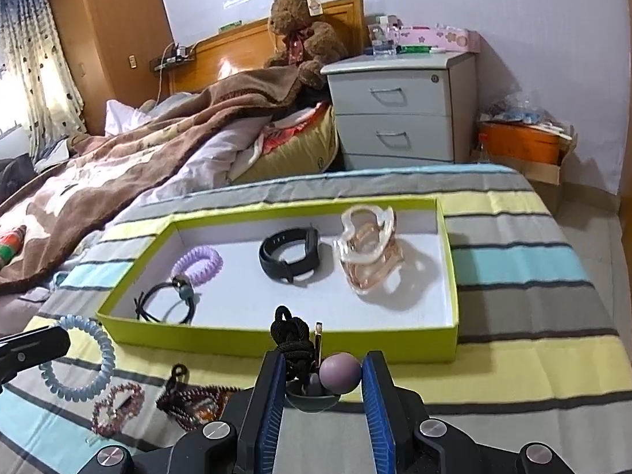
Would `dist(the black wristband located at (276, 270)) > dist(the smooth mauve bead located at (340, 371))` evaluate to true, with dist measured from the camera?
yes
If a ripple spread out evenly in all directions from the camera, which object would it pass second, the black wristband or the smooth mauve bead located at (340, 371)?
the black wristband
